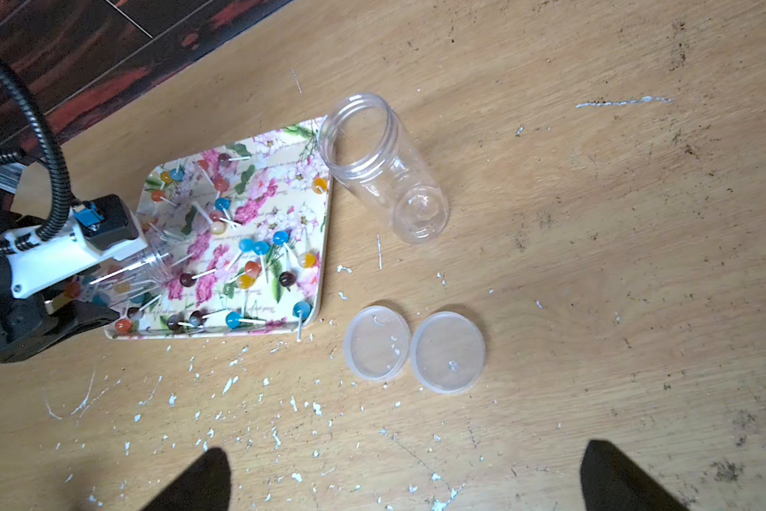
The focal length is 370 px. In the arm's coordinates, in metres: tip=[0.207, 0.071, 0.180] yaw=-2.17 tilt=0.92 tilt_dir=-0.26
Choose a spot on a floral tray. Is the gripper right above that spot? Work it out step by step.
Floral tray: pixel (293, 169)
Spot straight below the gripper: (504, 435)
Offset right in the picture ≈ -0.201 m
Offset up in the picture ≈ 0.241 m
Picture right, in the arm's axes = (cos(yaw), sin(yaw)) = (cos(-2.17), sin(-2.17)) = (-0.564, -0.826)
Picture up, in the arm's axes = (-sin(yaw), cos(yaw)) = (0.826, -0.564)
Move = offset right × picture right + offset up × picture up = -0.201 × (-0.564, -0.826) + 0.241 × (0.826, -0.564) = (0.312, 0.030) m
Goal = tip + move = (0.207, 0.071) + (0.312, 0.030) = (0.519, 0.101) m
Distance to move = √(0.312² + 0.030²) = 0.313 m
Lined up (within 0.02 m)? 0.313 ≥ 0.02, so no
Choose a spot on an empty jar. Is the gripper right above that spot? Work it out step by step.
Empty jar: pixel (383, 169)
Spot straight below the gripper: (504, 435)
Offset right in the picture ≈ -0.043 m
Offset up in the picture ≈ 0.140 m
Picture right, in the arm's axes = (cos(yaw), sin(yaw)) = (cos(-2.17), sin(-2.17)) = (-0.564, -0.826)
Picture up, in the arm's axes = (-sin(yaw), cos(yaw)) = (0.826, -0.564)
Move = offset right × picture right + offset up × picture up = -0.043 × (-0.564, -0.826) + 0.140 × (0.826, -0.564) = (0.140, -0.043) m
Goal = tip + move = (0.207, 0.071) + (0.140, -0.043) = (0.347, 0.028) m
Distance to move = √(0.140² + (-0.043)²) = 0.146 m
Lined up (within 0.02 m)? 0.146 ≥ 0.02, so no
